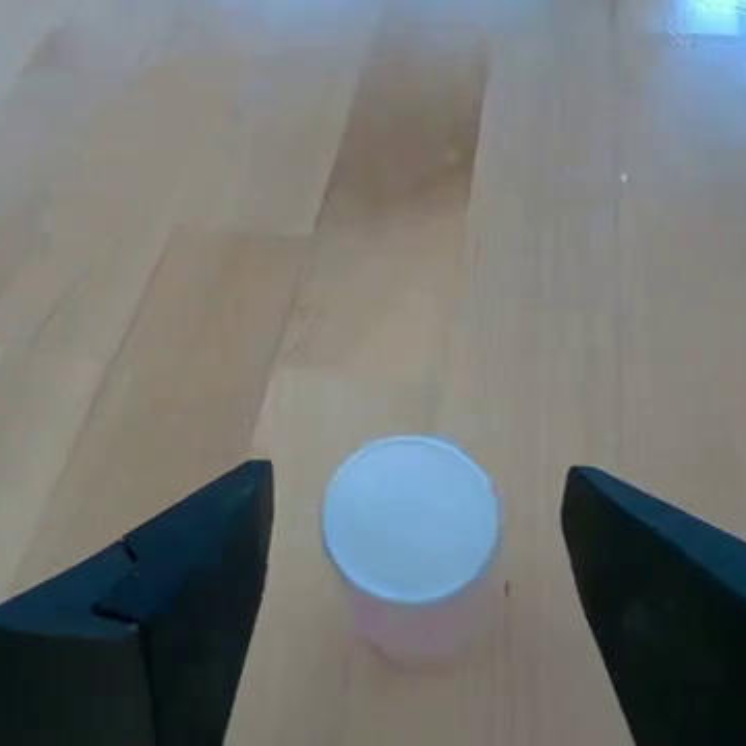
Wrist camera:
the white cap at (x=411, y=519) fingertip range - 9 millimetres
